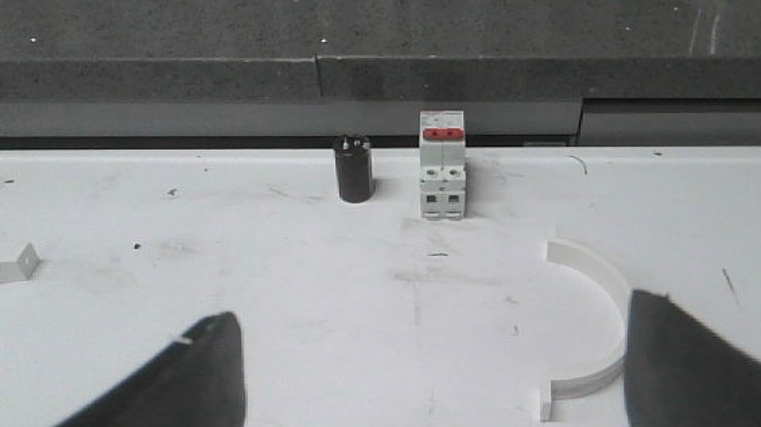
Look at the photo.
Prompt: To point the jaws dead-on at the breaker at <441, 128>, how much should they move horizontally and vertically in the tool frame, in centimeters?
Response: right: 0.5 cm, then down: 7.2 cm

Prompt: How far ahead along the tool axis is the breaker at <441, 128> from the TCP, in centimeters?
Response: 39.0 cm

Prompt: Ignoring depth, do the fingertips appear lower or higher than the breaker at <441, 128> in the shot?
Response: lower

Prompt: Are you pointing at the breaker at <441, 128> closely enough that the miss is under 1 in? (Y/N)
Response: N

